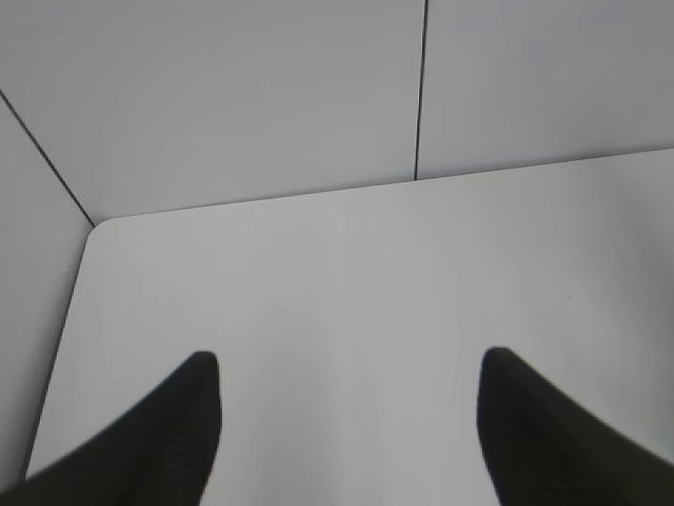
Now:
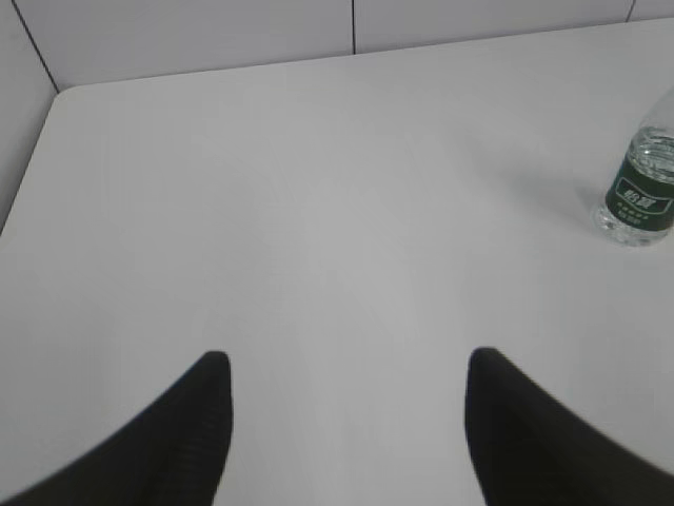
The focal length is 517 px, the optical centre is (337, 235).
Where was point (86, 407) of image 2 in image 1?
out of view
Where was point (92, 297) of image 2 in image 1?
out of view
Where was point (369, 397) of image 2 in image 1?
out of view
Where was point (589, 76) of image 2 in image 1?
out of view
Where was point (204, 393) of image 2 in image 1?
on the gripper
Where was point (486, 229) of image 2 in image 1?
hidden
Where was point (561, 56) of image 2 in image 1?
[644, 190]
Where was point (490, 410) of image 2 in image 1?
on the gripper
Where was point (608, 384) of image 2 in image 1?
out of view
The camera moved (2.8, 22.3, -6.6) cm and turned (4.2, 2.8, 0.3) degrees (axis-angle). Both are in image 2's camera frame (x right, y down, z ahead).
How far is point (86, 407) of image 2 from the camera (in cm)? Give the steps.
Same point in image 1: out of view, so can't triangulate
Depth ≈ 40.1 cm
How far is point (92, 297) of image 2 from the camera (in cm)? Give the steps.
Same point in image 1: out of view, so can't triangulate
Depth ≈ 47.1 cm
